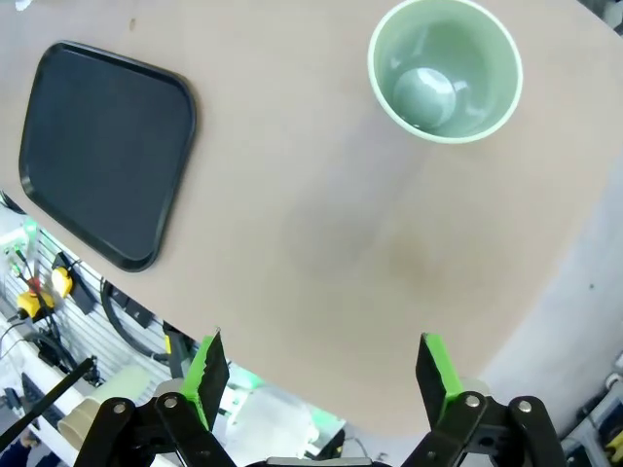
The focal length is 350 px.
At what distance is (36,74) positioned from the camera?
385 mm

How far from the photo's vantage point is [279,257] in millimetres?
393

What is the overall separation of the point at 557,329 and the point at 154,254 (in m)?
0.892

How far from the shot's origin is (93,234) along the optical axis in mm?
449

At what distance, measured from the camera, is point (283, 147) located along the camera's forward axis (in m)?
0.356

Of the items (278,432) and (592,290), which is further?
(592,290)

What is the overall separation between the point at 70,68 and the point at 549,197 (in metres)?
0.636

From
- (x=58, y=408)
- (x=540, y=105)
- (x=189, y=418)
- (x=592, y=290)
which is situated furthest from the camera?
(x=58, y=408)

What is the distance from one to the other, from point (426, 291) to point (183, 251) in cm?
29.1

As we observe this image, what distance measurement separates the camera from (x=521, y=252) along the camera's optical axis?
33.1 cm

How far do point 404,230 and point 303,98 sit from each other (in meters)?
0.169

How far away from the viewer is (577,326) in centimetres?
70.9

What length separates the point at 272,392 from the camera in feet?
1.984

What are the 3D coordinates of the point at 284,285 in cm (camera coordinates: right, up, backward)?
(-3.2, -4.8, -40.2)

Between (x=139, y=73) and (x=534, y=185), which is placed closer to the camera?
(x=534, y=185)

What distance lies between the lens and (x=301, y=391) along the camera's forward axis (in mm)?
443

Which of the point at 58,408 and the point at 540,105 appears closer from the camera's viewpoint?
the point at 540,105

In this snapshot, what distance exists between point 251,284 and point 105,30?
1.308 feet

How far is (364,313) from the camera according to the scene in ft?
1.280

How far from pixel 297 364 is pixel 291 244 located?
0.158 meters

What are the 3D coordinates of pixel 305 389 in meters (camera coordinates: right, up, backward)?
(-0.010, -0.192, -0.440)

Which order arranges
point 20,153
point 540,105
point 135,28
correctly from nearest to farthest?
point 540,105 < point 135,28 < point 20,153

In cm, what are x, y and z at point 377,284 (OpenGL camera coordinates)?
(7.0, -4.4, -37.7)
